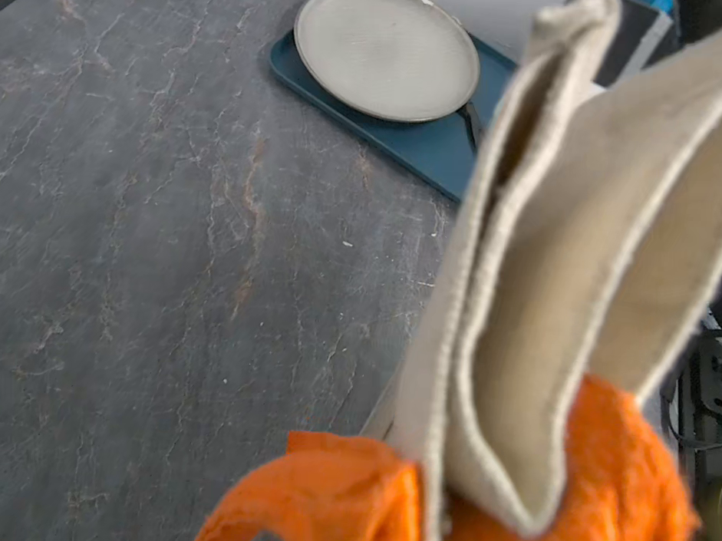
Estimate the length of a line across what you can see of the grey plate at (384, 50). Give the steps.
Real span ~ 20.4 cm
Edges: (295, 21), (477, 82)
Span in pixels = sqrt((477 - 295)**2 + (82 - 21)**2) = 192 px
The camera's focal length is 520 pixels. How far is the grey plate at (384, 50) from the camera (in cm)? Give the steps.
Depth = focal length * real span / span in pixels = 520 * 20.4 / 192 = 55.2 cm
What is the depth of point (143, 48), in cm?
50.6
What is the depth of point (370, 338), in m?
0.413
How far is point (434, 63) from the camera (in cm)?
58.2
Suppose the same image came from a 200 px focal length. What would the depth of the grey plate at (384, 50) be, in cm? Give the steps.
Depth = focal length * real span / span in pixels = 200 * 20.4 / 192 = 21.2 cm
